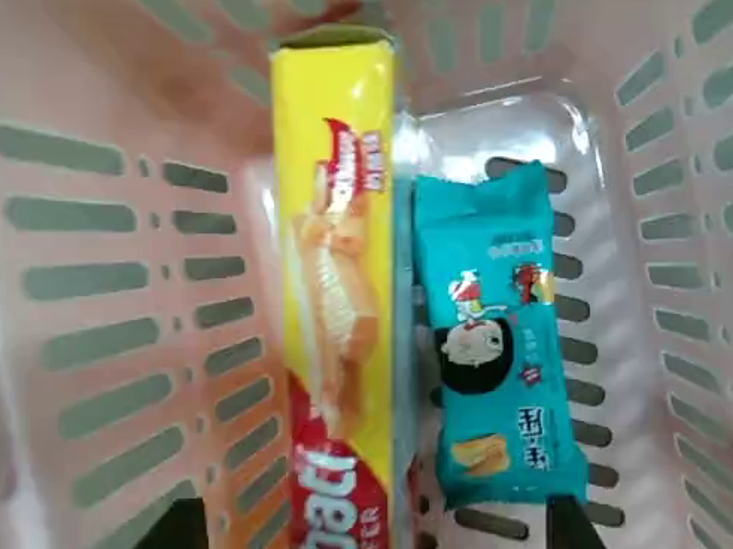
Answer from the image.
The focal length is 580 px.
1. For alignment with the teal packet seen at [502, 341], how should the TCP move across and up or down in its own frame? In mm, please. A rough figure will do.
41 right, 32 up
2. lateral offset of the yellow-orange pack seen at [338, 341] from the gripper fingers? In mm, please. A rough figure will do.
11 left
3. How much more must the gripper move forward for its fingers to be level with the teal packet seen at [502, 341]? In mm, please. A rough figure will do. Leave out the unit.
59
